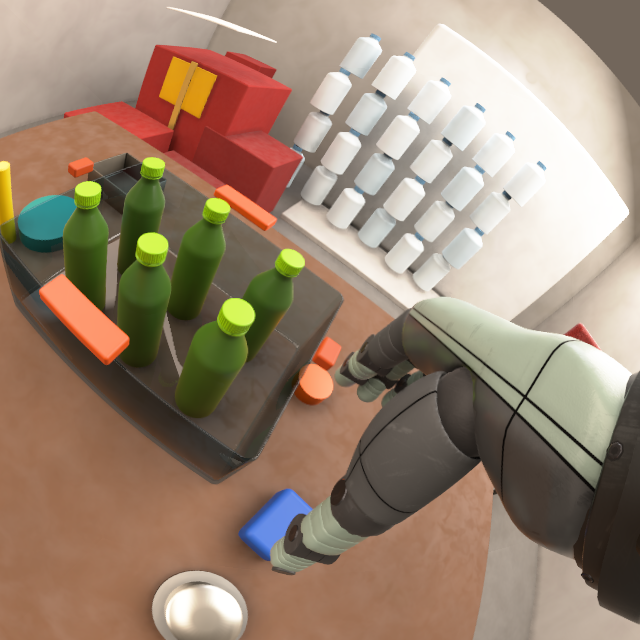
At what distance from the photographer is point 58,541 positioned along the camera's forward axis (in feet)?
0.615

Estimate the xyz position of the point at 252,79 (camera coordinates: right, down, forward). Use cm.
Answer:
(-41.5, -148.0, 156.8)

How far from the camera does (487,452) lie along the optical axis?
6.9 cm

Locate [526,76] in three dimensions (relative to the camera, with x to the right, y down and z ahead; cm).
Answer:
(191.0, -225.3, 193.3)

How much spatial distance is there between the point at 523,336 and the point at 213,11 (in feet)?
13.715

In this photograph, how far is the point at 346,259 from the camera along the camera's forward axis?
2.343m

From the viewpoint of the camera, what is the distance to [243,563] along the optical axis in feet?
0.904

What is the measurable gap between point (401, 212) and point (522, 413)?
2416 millimetres

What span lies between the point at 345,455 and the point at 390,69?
228.0cm

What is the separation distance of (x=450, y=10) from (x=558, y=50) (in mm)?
1081

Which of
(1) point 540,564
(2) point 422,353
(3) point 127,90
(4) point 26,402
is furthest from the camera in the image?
(3) point 127,90

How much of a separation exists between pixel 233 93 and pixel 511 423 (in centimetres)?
200.0

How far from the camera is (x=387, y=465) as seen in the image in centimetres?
9.0

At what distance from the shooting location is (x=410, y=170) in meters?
2.376

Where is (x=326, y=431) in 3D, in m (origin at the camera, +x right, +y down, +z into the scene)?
(0.009, 0.159, 0.441)

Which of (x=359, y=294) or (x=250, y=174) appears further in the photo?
(x=250, y=174)

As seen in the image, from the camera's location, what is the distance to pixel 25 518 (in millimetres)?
179

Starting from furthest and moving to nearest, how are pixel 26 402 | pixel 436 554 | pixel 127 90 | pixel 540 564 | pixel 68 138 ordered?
pixel 127 90 → pixel 540 564 → pixel 68 138 → pixel 436 554 → pixel 26 402

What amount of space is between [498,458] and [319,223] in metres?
2.536

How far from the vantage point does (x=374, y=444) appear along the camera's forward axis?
9.5 centimetres

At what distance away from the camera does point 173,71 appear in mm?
1444

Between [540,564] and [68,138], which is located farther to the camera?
[540,564]

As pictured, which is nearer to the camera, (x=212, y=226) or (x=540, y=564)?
(x=212, y=226)
